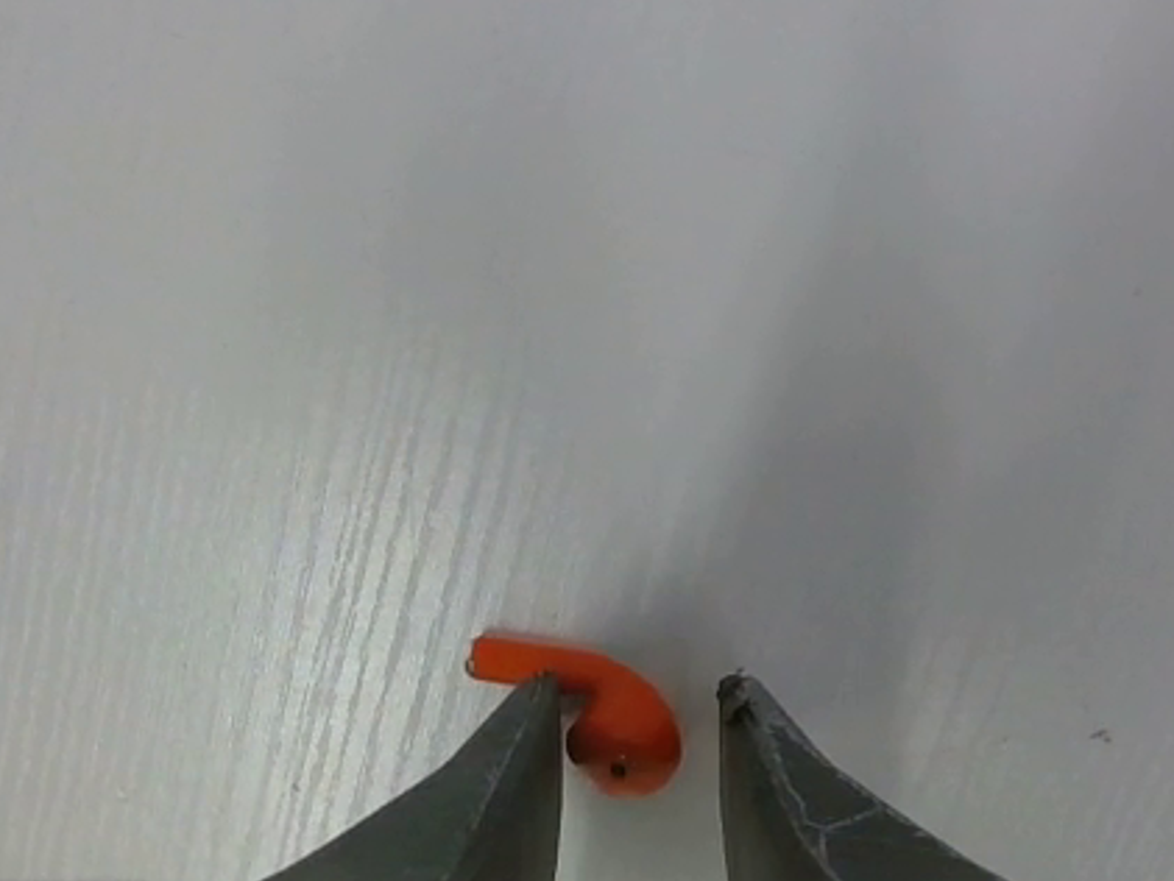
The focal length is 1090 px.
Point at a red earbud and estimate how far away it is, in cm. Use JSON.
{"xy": [595, 709], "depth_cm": 14.8}
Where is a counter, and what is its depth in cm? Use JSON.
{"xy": [1016, 322], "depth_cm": 14.2}
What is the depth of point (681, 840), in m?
0.157
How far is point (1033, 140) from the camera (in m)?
0.138
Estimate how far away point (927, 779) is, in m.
0.152
